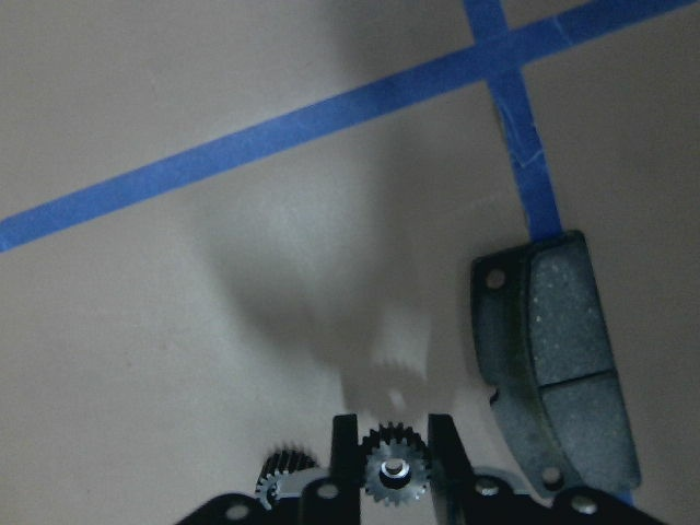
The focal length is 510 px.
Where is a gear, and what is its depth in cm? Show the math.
Pixel: (397, 465)
Edges: (393, 424), (399, 503)
Apparent size = sqrt((399 - 393)^2 + (503 - 424)^2) = 79 px
Actual size: about 2.3 cm
Distance from the camera = focal length * actual size / apparent size = 510 * 2.3 / 79 = 14.8 cm
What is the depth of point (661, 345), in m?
0.165
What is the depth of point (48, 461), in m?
0.189
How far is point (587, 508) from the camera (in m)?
0.102
